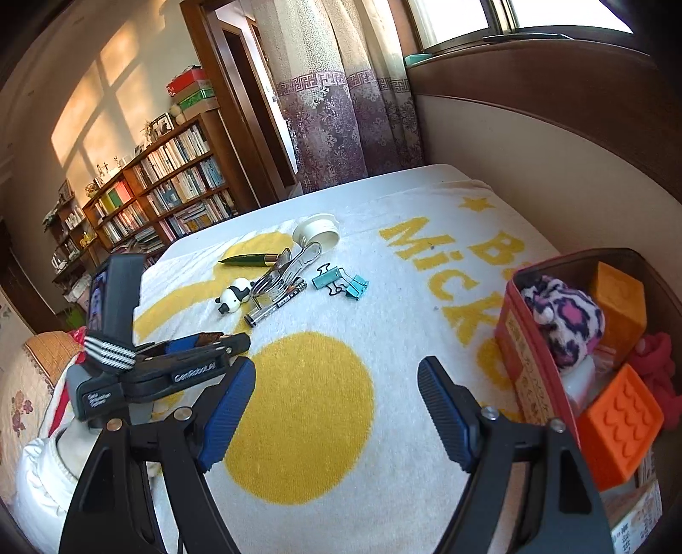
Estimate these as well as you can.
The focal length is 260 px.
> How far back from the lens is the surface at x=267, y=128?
212.6 centimetres.
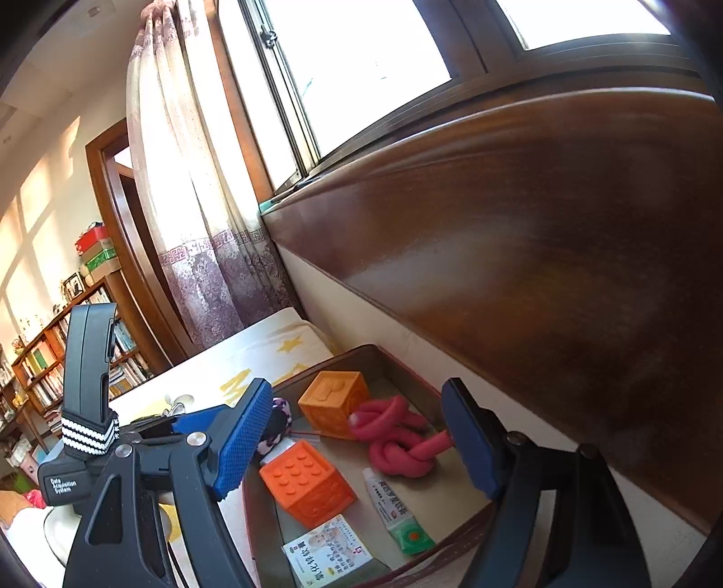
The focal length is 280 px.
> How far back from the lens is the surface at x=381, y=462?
21.1 centimetres.
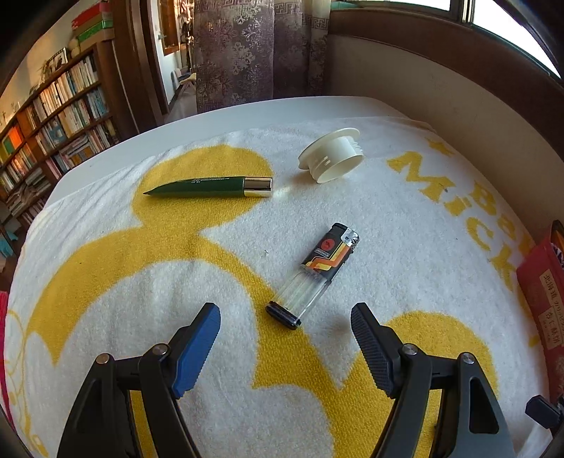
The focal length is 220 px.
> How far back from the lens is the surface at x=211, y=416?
8.9 centimetres.
